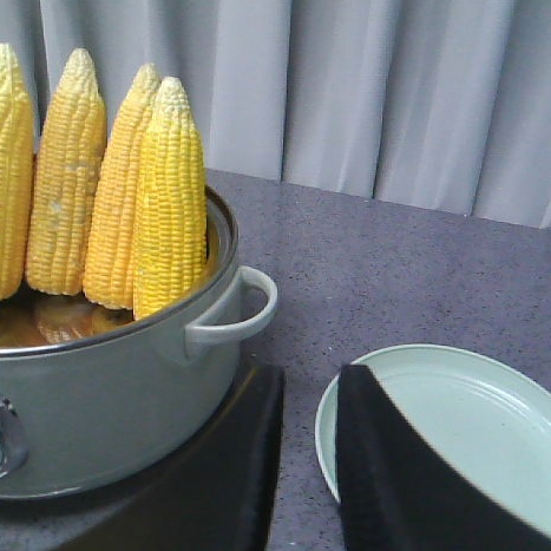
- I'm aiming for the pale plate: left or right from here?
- For the pale plate, it's right.
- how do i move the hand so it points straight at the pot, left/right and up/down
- Go 12.9 cm left and 11.6 cm down.
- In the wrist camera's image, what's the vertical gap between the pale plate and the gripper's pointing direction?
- Jog 20.6 cm down.
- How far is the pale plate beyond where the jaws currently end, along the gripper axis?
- 26.8 cm ahead.
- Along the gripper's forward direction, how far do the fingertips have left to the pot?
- Around 16.1 cm forward.
